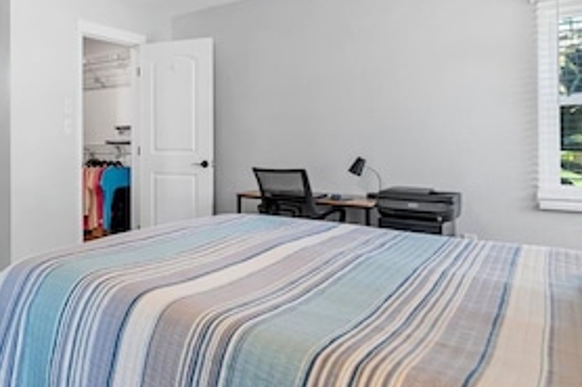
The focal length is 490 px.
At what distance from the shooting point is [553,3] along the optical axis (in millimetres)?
3537

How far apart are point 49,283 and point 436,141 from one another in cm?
312

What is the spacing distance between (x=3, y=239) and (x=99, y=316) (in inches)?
104

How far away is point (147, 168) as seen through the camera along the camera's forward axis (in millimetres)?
4487

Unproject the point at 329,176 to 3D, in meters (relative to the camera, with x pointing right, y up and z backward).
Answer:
(0.22, 0.16, -4.19)

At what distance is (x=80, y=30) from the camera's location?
3654 mm

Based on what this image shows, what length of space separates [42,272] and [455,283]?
1166 millimetres

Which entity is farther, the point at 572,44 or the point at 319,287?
the point at 572,44

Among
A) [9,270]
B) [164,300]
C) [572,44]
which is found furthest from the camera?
[572,44]

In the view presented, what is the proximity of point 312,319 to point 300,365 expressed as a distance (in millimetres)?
205

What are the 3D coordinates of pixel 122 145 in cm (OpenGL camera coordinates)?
(-197, 56, -534)

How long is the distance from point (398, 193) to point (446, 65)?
3.30 feet

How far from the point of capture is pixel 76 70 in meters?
3.63

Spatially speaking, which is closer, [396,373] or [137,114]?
[396,373]

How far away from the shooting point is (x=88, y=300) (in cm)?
119

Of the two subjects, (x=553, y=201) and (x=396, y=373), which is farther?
(x=553, y=201)

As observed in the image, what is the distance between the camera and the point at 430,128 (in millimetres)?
3882

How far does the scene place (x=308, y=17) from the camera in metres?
4.14

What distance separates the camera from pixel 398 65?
154 inches

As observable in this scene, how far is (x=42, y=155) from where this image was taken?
11.2 feet

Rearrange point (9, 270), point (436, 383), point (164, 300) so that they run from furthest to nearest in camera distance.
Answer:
point (9, 270) > point (164, 300) > point (436, 383)

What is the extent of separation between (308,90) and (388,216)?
1265 mm

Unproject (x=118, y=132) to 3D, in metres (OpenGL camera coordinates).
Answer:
(-2.04, 0.71, -5.39)
